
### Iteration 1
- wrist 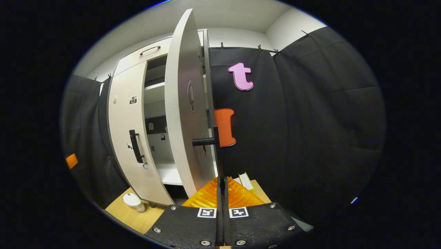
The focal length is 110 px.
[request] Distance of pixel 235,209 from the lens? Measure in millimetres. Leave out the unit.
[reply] 61
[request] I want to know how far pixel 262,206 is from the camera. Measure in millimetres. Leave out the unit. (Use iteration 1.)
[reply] 60

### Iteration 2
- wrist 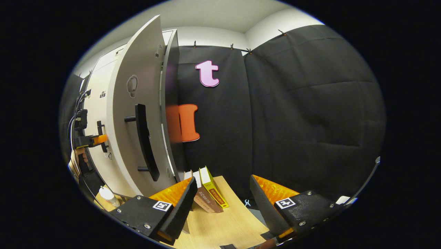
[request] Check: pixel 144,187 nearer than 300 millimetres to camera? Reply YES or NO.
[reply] YES.

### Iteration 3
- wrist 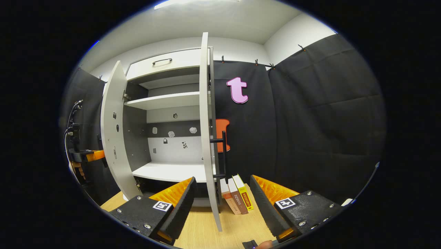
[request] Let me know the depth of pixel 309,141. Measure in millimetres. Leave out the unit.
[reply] 873

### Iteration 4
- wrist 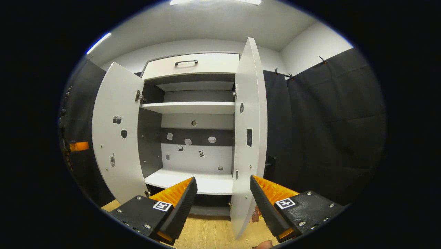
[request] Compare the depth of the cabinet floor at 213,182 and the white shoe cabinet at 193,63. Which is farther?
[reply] cabinet floor
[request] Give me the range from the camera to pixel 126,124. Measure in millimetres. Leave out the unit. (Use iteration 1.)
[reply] 234
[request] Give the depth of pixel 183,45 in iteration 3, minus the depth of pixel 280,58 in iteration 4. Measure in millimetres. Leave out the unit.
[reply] -223
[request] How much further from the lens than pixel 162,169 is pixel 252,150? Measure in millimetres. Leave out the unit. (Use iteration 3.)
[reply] 558
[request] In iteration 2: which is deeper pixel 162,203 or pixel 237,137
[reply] pixel 237,137
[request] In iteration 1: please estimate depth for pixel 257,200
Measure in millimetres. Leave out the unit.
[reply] 73
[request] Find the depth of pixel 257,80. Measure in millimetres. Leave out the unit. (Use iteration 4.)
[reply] 203
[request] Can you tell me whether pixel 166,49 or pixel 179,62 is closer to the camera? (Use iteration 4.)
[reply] pixel 179,62
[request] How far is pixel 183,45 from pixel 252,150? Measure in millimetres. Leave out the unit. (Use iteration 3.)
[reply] 2262
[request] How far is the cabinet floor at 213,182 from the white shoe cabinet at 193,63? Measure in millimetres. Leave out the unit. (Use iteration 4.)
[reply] 800
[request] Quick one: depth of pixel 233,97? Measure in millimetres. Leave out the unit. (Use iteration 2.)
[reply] 1175
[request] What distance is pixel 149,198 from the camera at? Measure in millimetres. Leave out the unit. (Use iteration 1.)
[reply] 291
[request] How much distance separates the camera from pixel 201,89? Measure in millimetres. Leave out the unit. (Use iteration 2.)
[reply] 1088
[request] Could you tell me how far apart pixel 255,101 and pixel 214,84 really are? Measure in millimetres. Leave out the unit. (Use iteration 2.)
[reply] 522
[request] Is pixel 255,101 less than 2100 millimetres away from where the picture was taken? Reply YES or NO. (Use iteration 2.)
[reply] YES.
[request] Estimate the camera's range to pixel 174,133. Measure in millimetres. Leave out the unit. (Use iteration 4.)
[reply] 819
